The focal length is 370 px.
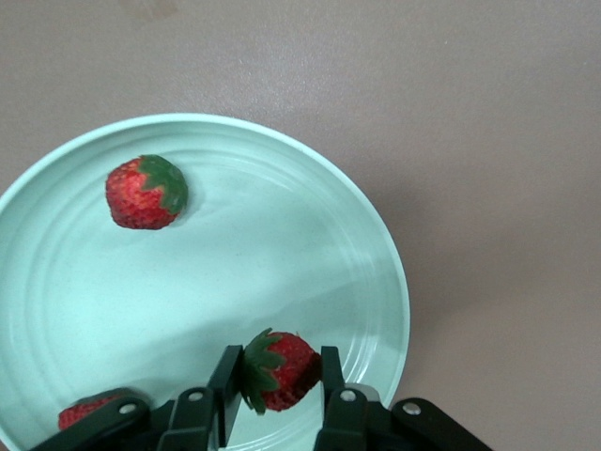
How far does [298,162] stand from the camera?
16.3cm

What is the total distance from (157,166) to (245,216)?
48 mm

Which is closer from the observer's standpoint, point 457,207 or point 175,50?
point 175,50

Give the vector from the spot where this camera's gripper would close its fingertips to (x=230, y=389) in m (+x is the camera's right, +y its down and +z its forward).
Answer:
(-0.017, -0.003, -0.029)

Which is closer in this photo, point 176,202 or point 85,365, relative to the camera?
point 176,202

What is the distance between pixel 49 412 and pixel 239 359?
10.5 cm

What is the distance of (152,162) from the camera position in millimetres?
150

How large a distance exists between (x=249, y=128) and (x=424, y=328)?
0.468ft

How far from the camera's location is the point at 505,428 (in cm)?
21.9

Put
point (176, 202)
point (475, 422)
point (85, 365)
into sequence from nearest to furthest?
1. point (176, 202)
2. point (85, 365)
3. point (475, 422)

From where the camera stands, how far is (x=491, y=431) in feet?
0.716

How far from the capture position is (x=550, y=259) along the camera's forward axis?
0.203m

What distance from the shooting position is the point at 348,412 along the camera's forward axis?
109 mm

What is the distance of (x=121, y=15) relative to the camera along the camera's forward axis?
164mm

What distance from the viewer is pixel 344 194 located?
16.5cm

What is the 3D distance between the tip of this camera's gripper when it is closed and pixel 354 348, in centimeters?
4.5

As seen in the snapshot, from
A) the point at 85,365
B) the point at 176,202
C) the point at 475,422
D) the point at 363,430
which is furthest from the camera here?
the point at 475,422

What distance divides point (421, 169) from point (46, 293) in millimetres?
195

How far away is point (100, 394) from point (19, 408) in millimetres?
33

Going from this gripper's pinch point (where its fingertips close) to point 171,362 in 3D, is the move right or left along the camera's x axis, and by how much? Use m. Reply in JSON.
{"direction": "left", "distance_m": 0.058}

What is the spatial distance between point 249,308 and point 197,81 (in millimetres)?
114

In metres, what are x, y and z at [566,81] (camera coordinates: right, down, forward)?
(0.137, -0.077, 0.187)

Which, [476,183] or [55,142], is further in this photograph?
[476,183]

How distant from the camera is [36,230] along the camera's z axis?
0.162 meters

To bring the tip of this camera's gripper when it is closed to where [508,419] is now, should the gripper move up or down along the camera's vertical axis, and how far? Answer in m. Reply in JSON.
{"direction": "down", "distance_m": 0.053}

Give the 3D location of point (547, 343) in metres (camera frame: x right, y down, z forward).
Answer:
(0.144, 0.067, 0.212)

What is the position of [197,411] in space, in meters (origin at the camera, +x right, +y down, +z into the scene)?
(-0.032, 0.054, 0.108)
